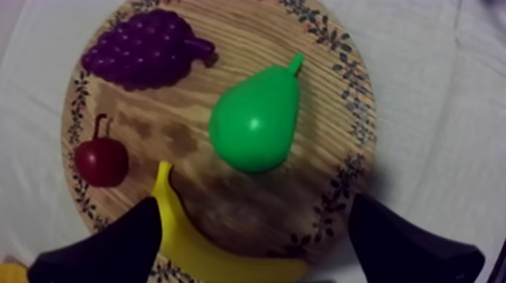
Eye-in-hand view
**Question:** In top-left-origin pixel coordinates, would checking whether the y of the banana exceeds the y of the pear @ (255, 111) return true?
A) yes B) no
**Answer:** A)

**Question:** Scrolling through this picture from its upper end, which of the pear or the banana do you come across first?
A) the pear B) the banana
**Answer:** A)

